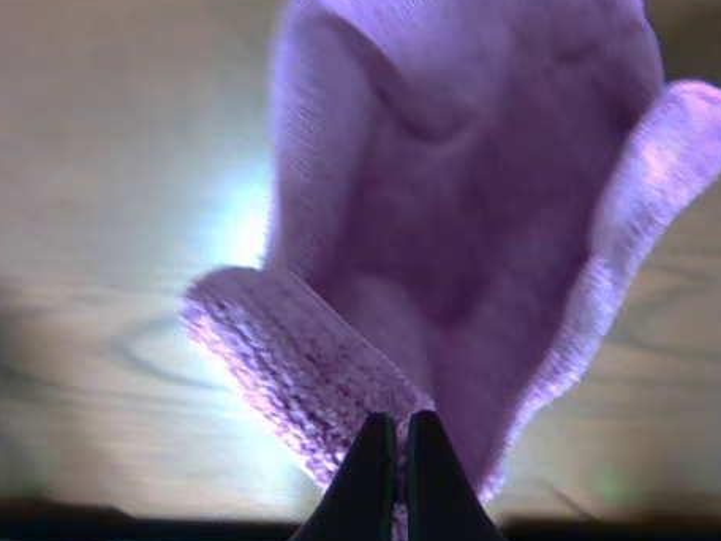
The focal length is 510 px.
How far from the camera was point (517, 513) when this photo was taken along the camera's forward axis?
375 mm

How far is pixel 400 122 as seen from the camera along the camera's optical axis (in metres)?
0.27

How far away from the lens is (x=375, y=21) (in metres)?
0.25

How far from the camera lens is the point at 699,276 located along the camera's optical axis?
0.28 meters

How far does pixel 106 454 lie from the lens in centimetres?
40.9

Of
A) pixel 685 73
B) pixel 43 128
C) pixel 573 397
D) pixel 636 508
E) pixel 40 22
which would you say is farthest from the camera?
pixel 636 508

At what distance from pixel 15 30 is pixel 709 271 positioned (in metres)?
0.41

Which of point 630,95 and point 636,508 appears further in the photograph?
point 636,508

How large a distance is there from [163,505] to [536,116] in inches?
15.77

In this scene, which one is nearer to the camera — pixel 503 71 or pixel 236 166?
pixel 503 71

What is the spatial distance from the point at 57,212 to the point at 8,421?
188 mm

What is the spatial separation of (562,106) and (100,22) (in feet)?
0.80

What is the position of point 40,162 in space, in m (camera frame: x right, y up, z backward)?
(-0.188, 0.064, -0.314)

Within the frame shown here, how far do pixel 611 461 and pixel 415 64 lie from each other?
0.957ft

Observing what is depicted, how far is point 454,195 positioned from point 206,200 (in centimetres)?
14.6

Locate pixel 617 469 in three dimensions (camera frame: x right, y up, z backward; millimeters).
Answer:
(180, -139, -346)

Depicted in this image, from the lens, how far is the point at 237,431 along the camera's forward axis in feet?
1.25

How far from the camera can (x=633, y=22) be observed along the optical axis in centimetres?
23.4

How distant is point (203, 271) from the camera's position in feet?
1.08

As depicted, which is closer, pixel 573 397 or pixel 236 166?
pixel 236 166

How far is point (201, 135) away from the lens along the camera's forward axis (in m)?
0.29

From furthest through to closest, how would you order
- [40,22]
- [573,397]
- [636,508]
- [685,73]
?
[636,508]
[573,397]
[40,22]
[685,73]

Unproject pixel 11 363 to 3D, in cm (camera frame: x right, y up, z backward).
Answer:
(-24.8, -6.6, -38.3)
